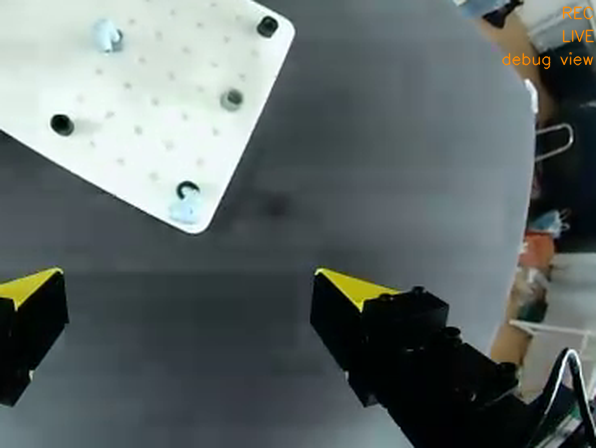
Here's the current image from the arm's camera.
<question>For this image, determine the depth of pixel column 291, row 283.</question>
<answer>Its depth is about 8.8 in.</answer>
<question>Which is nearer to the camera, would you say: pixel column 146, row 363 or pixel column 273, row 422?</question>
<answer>That would be pixel column 146, row 363.</answer>
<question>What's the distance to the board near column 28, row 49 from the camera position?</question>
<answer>5.4 in or so.</answer>
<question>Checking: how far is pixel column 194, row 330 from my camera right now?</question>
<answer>7.8 in or so.</answer>
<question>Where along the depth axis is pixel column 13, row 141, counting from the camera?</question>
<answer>Close to 5.6 in.</answer>
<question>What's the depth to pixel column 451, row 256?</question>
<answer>About 11.8 in from the camera.</answer>
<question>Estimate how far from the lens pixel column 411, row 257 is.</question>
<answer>10.8 in or so.</answer>
